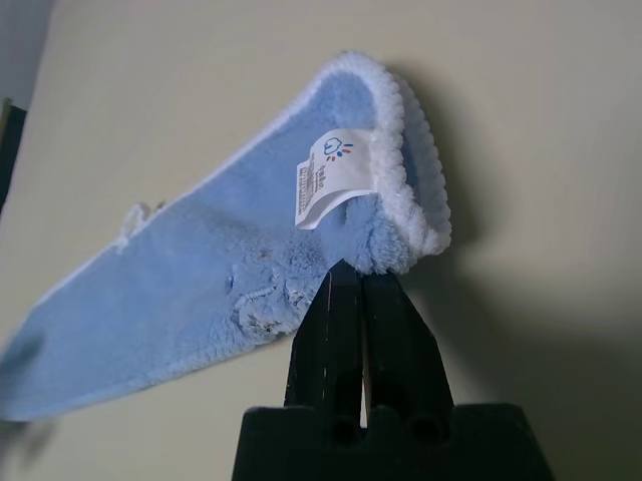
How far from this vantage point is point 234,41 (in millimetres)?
307

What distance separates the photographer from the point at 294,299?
0.515 feet

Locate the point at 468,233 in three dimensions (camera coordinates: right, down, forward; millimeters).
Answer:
(55, -3, 140)

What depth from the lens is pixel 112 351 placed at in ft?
0.852

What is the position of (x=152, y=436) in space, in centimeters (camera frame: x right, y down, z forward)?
(-9.8, 11.8, 23.6)

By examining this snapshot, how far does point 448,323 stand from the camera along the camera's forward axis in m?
0.138

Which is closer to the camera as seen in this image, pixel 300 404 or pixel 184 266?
pixel 300 404

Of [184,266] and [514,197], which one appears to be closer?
[514,197]

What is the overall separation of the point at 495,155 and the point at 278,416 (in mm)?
119

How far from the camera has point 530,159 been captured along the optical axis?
0.131m

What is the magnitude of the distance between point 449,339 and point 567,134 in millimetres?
77

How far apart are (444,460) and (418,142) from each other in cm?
10.3

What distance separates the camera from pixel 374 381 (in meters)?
0.082

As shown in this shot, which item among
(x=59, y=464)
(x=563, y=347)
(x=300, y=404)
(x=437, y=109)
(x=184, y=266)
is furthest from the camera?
(x=59, y=464)

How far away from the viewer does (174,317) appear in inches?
8.68

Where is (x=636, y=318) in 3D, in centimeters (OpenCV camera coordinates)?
(8.4, 2.0, 10.3)

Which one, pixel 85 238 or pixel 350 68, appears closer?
pixel 350 68

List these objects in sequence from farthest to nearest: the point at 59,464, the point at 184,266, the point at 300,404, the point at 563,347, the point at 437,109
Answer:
the point at 59,464 > the point at 184,266 > the point at 437,109 > the point at 563,347 > the point at 300,404

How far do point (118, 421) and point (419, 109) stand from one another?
27.0 centimetres

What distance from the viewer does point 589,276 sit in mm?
112

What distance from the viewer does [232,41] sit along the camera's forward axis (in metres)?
0.310

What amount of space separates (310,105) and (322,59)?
0.222ft

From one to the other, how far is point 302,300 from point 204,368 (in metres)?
0.087
